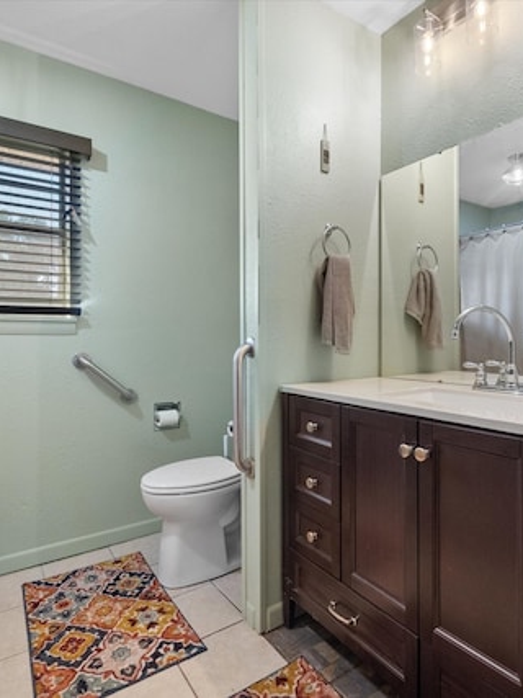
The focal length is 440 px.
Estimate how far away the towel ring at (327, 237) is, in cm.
177.7
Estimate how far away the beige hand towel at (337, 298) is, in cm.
169.6
